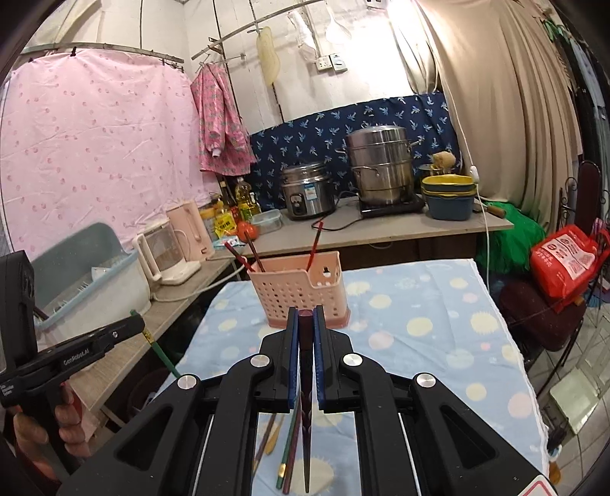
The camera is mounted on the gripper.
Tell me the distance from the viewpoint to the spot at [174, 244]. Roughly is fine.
75 cm
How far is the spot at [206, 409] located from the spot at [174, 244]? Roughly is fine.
82 cm
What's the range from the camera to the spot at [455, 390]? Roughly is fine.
26 cm
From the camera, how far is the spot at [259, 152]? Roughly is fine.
130 cm
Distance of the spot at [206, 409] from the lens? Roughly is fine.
6 cm
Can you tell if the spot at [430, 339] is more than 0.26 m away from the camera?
Yes
